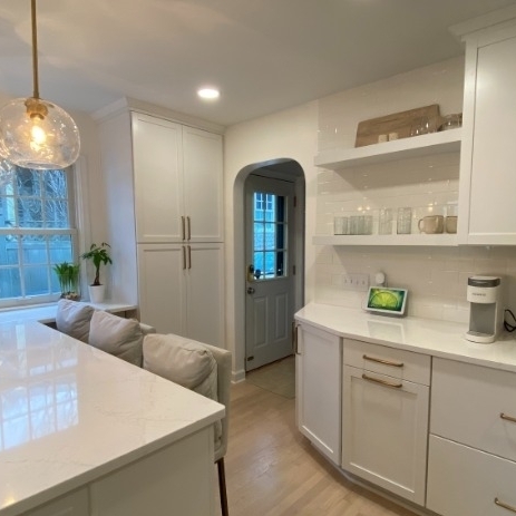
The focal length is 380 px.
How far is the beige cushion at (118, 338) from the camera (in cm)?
194.5
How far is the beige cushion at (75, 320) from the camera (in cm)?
243.0
